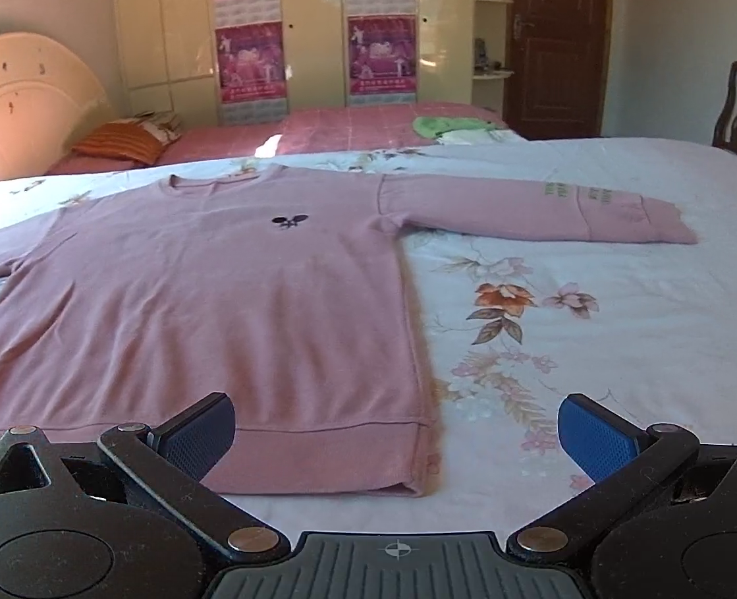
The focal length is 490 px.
> What depth would a depth sensor at the camera report for the green cloth at (445,125)? In mm, please. Reply in plain English.
The green cloth at (445,125) sits about 1722 mm away.
> What depth would a depth sensor at the camera report for the bed at (695,325)? In mm, please. Reply in plain English.
The bed at (695,325) sits about 326 mm away.
> What depth would a depth sensor at the camera report for the spot at (674,248)? In mm, please. Reply in plain English.
The spot at (674,248) sits about 428 mm away.
> What depth would a depth sensor at the camera report for the spot at (594,8)? In mm, please. Reply in plain English.
The spot at (594,8) sits about 2706 mm away.
> What depth would a depth sensor at the camera report for the spot at (248,203)? In mm, please. Reply in plain English.
The spot at (248,203) sits about 563 mm away.
> What depth would a depth sensor at the camera report for the spot at (445,394)? In mm, please. Reply in plain English.
The spot at (445,394) sits about 294 mm away.
> Estimate depth: the spot at (603,262). In mm, please. Reply in plain English.
About 413 mm from the camera.
> For this photo, is the spot at (255,104) or the spot at (307,520) closer to the camera? Reply in plain English.
The spot at (307,520) sits closer.
